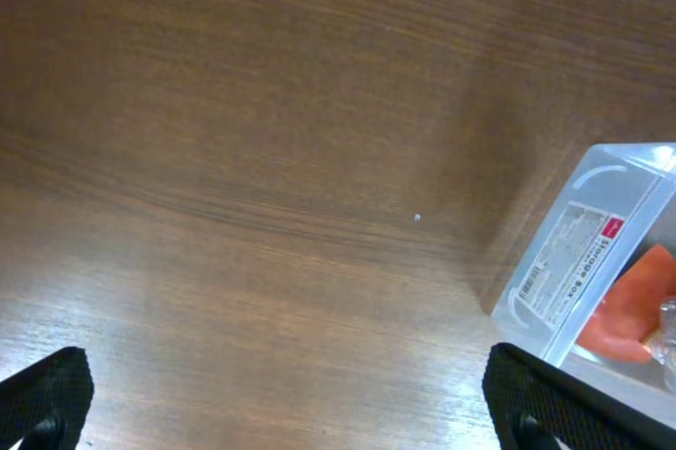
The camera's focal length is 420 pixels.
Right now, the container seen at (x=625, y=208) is 252 millimetres from the gripper tips.
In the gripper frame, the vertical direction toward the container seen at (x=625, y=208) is down.
